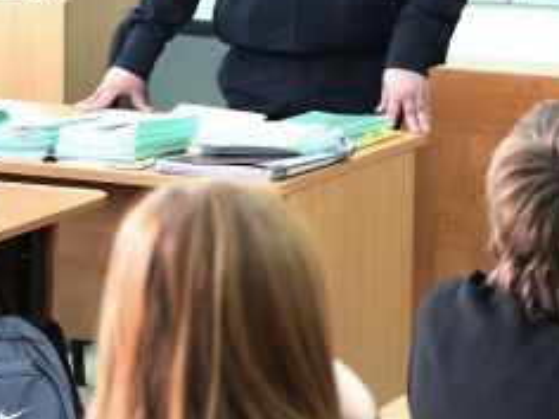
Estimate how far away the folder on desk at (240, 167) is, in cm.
393.9
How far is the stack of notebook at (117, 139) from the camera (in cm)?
403.9
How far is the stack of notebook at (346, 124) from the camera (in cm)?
432.0
